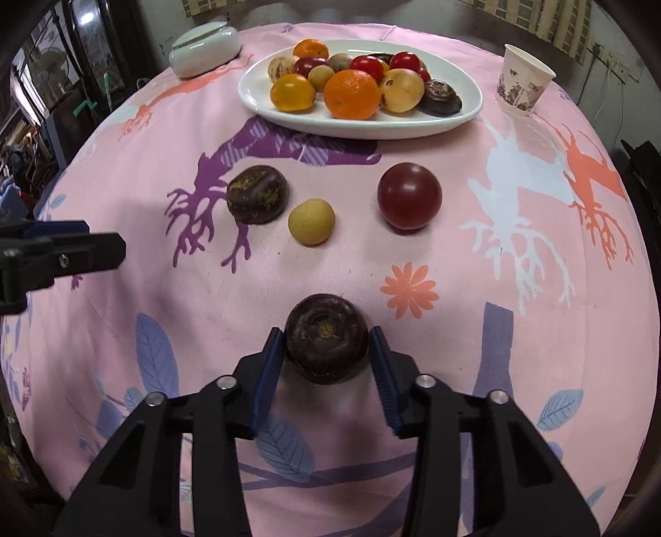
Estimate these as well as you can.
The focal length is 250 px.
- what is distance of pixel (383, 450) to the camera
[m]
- 0.106 m.
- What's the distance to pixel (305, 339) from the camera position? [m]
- 0.113 m.
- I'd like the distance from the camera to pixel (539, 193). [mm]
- 156 mm.
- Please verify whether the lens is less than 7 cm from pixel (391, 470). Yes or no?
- No.
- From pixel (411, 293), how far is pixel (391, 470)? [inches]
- 3.9 in.
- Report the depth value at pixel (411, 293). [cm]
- 13.8 cm.
